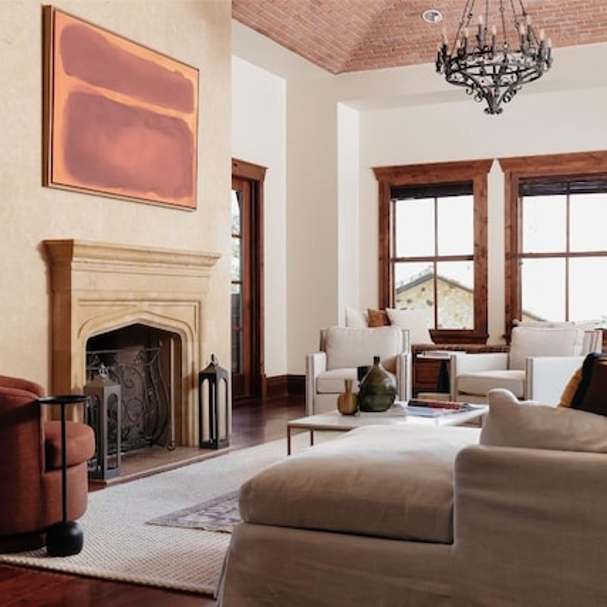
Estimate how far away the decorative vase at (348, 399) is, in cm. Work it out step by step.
Opposite edges: (347, 378), (347, 415)
Actual size ≈ 20.5 cm
Size in the image = 415 - 378 = 37 px
Focal length ≈ 920 px
Depth = focal length × actual size / size in the image = 920 × 20.5 / 37 = 509.7 cm
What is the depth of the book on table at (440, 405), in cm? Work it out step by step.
Opposite edges: (407, 403), (473, 407)
Actual size ≈ 38.4 cm
Size in the image = √((473 - 407)² + (407 - 403)²) = 66 px
Depth = focal length × actual size / size in the image = 920 × 38.4 / 66 = 535.3 cm
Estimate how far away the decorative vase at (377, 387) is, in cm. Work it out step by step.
Opposite edges: (376, 356), (376, 412)
Actual size ≈ 31.0 cm
Size in the image = 412 - 356 = 56 px
Depth = focal length × actual size / size in the image = 920 × 31.0 / 56 = 509.3 cm
